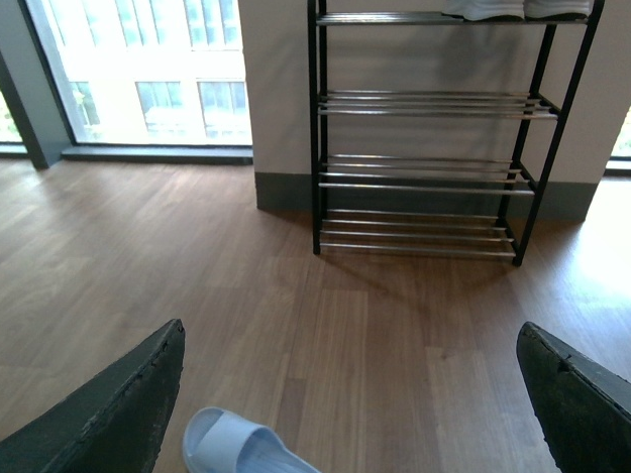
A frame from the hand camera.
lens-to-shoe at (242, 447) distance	536 millimeters
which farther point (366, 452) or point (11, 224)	point (11, 224)
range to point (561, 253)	969 millimeters
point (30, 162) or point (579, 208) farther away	point (30, 162)
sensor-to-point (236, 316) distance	824 millimeters
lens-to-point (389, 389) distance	671 millimeters
